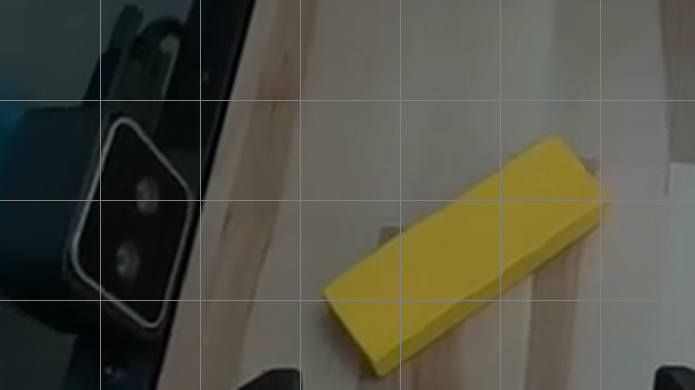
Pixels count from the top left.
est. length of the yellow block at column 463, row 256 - 7.6 cm
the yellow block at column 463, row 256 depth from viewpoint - 20.6 cm
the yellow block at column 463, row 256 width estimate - 2.8 cm
